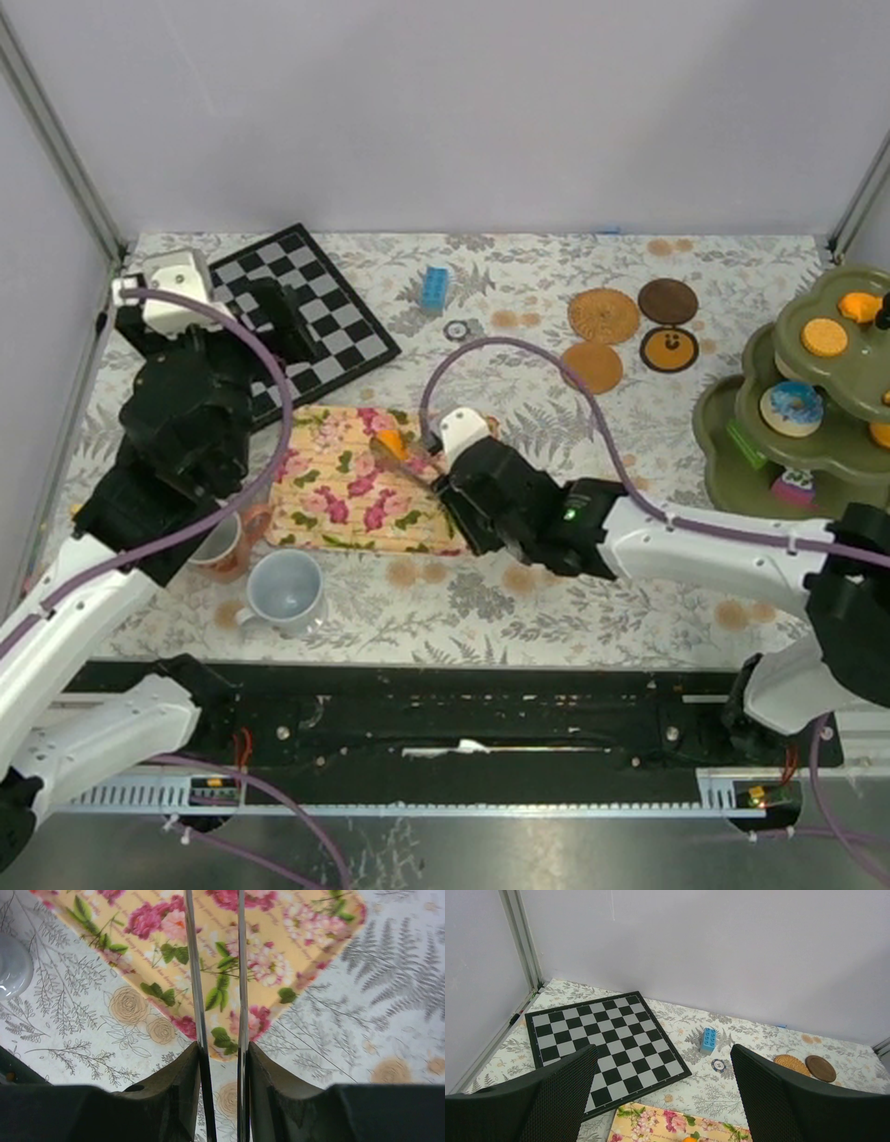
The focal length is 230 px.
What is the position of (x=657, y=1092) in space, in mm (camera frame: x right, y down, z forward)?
(-26, 169, 515)

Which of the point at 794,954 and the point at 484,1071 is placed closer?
the point at 484,1071

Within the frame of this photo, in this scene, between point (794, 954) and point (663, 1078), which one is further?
point (794, 954)

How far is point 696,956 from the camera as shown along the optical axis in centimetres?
60.5

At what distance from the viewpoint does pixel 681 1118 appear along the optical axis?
0.476 m

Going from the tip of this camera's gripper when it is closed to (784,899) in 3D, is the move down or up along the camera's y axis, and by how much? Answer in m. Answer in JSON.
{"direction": "up", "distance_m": 0.277}

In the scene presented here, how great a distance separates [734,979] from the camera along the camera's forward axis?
2.121ft

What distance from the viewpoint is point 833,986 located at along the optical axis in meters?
0.635

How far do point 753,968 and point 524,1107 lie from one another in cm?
63.2

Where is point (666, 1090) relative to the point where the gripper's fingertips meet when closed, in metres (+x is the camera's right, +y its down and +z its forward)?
(-0.003, 0.147, 0.372)

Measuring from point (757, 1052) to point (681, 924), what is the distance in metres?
0.416

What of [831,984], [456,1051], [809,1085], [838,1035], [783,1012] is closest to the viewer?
[809,1085]

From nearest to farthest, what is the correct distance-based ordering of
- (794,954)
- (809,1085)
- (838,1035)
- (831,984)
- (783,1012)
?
(809,1085)
(794,954)
(831,984)
(783,1012)
(838,1035)

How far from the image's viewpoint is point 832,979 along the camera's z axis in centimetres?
62.0

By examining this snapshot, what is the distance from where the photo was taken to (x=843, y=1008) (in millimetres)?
689

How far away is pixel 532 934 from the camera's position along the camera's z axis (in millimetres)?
593

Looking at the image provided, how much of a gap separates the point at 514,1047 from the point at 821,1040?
90.5 centimetres

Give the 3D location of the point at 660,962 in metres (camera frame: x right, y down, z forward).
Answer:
(-0.023, -0.156, 0.627)

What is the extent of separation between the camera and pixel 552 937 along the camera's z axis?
1.958 feet

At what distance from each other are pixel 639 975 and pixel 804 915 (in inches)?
17.25

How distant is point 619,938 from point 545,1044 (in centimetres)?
31.6

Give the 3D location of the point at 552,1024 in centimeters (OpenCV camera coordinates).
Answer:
(-28.8, 1.4, 55.8)

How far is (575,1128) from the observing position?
0.112 meters

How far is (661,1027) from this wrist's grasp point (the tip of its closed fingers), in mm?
476

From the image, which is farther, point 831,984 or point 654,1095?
point 831,984

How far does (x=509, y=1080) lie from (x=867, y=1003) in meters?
0.885

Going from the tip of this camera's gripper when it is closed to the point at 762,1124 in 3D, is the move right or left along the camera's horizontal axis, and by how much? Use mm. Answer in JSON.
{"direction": "right", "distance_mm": 45}
